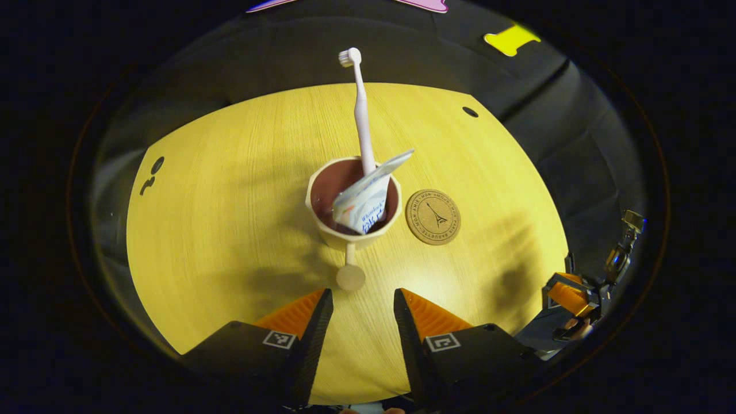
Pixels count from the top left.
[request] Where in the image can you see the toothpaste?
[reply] column 368, row 198
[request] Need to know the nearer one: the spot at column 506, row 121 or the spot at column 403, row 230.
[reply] spot at column 403, row 230
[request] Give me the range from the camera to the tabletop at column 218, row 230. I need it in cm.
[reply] 20.1
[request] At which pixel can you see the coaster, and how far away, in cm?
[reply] column 433, row 217, 26.1 cm
